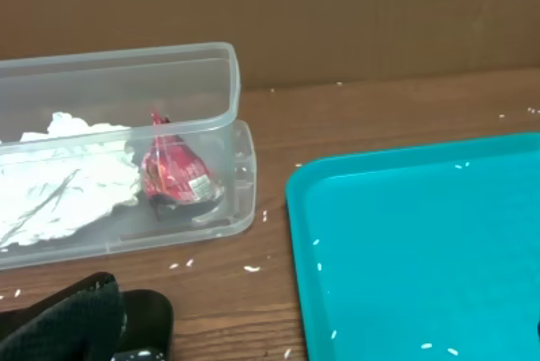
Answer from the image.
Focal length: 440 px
To center the gripper on the wrapper near column 177, row 173, go left or right?
Left, as far as I can tell.

To center the gripper on the napkin near column 42, row 179, go left or right?
Left, as far as I can tell.

What advance is still needed to bring the fingertips level with the wrapper near column 177, row 173?
Close to 0.215 metres.

